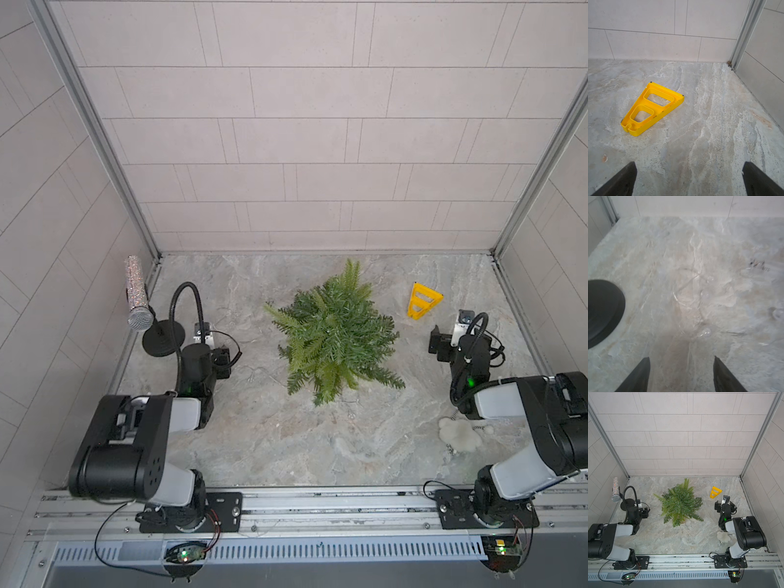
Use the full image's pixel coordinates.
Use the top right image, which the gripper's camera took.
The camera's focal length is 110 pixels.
Question: How far does the yellow plastic triangle at (652, 108) sit from the gripper fingertips?
Answer: About 0.165 m

